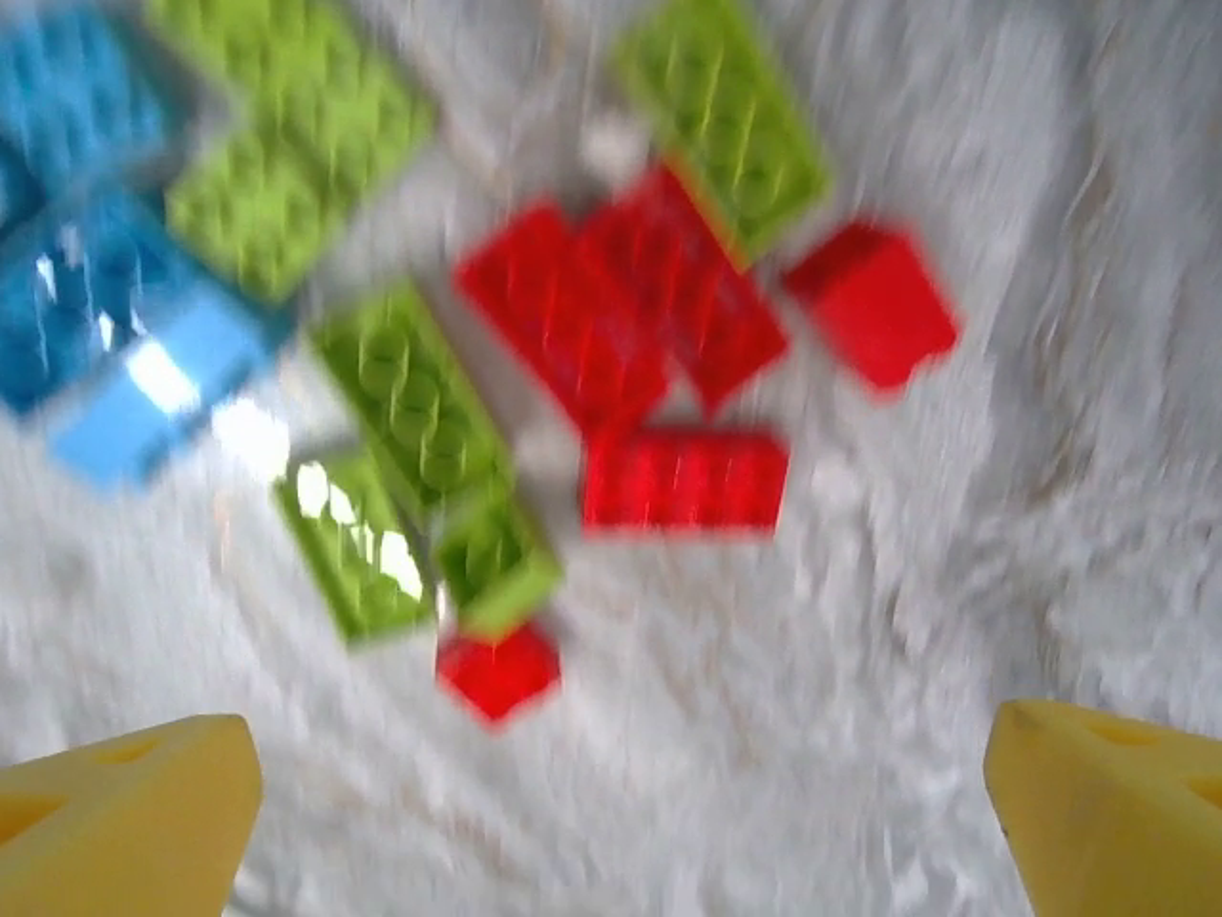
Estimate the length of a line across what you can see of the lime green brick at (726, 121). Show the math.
Physical size ≈ 3.5 cm
Edges: (666, 157), (786, 86)
Size in pixels = √((786 − 666)² + (157 − 86)²) = 139 px
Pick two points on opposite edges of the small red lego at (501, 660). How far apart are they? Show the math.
Physical size ≈ 3.4 cm
Edges: (457, 692), (541, 633)
Size in pixels = √((541 − 457)² + (692 − 633)²) = 103 px
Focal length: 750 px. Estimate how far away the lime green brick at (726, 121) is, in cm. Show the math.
Distance = focal length × physical size ÷ size in pixels = 750 × 3.5 ÷ 139 = 18.9 cm
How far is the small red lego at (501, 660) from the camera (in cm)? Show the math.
Distance = focal length × physical size ÷ size in pixels = 750 × 3.4 ÷ 103 = 24.8 cm
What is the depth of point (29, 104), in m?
0.168
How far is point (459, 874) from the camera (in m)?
0.313
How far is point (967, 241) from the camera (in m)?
0.234
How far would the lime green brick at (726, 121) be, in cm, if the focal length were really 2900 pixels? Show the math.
Distance = focal length × physical size ÷ size in pixels = 2900 × 3.5 ÷ 139 = 73.0 cm
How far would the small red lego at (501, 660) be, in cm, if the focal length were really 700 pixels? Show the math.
Distance = focal length × physical size ÷ size in pixels = 700 × 3.4 ÷ 103 = 23.1 cm
